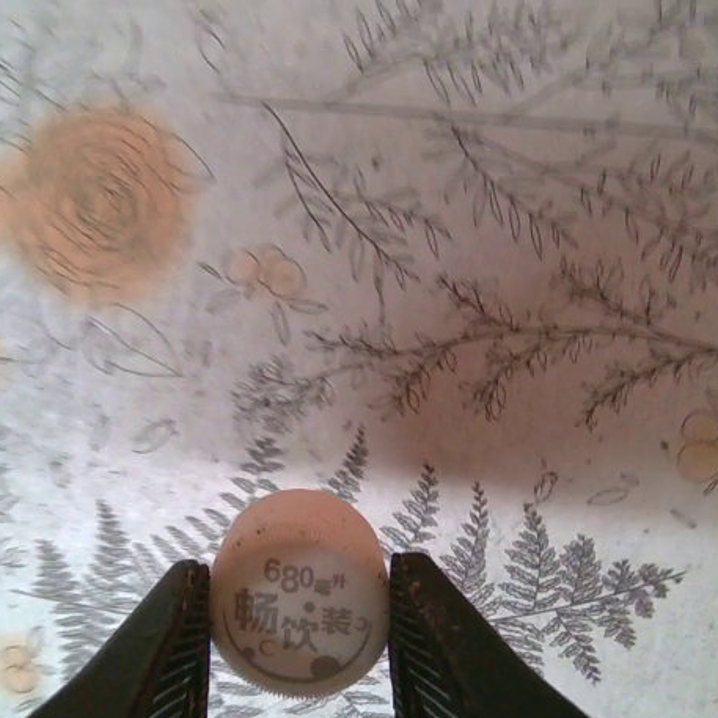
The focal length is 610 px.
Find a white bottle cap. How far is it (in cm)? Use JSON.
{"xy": [300, 610], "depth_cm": 9.0}
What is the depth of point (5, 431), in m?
0.153
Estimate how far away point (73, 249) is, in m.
0.146
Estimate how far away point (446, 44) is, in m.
0.134
